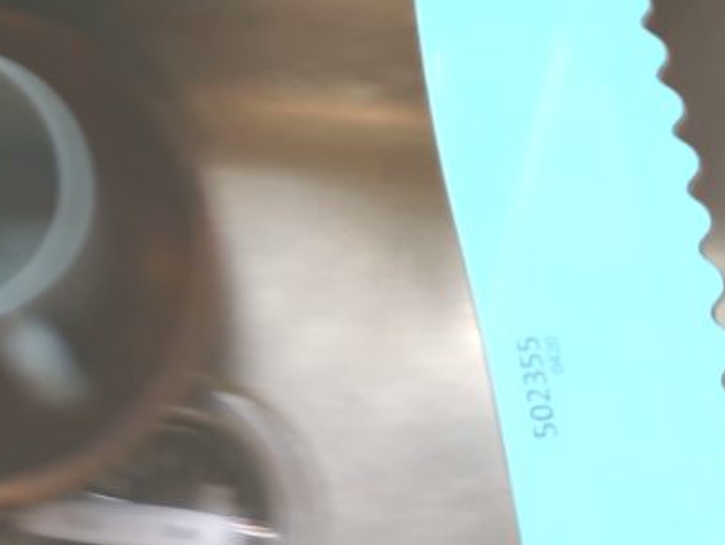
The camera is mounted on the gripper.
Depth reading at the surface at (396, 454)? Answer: 41.9 cm
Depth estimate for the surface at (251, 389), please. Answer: 42.5 cm
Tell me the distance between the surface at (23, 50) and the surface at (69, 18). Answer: 3.9 cm
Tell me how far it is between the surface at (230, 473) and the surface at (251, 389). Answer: 3.1 cm
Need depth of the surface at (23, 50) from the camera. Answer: 42.8 cm
